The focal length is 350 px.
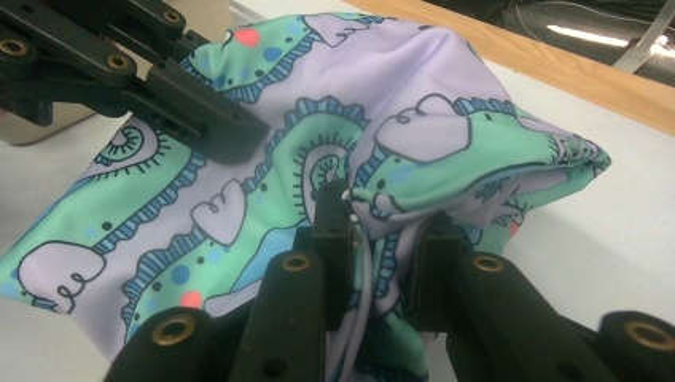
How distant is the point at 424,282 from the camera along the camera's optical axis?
0.249 ft

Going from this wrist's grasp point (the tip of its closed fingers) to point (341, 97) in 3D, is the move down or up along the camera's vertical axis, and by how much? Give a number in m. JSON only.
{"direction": "up", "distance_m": 0.031}

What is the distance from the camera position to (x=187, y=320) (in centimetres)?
5.7

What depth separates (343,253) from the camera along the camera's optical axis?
0.245 feet

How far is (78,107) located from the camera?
32.2 centimetres

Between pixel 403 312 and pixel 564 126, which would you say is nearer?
pixel 403 312

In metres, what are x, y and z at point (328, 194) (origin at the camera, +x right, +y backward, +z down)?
(-0.002, -0.089, 0.001)

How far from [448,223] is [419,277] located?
1.4 centimetres

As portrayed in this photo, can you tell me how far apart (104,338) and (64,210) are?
0.137 feet

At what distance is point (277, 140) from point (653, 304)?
226 millimetres

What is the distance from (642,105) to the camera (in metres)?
0.311

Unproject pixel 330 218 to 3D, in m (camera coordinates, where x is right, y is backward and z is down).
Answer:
(-0.001, -0.079, 0.006)

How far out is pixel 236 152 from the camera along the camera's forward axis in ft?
0.332

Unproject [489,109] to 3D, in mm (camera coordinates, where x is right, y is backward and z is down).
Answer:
(38, -87, -21)

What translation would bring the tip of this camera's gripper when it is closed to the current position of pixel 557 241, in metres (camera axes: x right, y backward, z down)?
(0.130, -0.103, 0.025)

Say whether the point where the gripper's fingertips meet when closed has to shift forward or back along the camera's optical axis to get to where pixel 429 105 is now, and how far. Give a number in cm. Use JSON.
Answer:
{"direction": "back", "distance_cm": 2.5}

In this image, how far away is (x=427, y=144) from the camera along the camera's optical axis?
84mm

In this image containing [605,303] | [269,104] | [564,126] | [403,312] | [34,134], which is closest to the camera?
[403,312]

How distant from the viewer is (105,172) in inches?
4.15

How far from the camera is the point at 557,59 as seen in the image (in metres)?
0.363

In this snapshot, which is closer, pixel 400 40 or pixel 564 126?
pixel 400 40

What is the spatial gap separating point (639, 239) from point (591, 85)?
0.624 ft

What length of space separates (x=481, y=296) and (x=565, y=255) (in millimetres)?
188

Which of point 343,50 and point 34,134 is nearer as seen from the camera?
point 343,50

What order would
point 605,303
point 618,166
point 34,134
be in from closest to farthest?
1. point 605,303
2. point 618,166
3. point 34,134

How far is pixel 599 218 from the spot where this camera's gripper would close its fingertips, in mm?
196
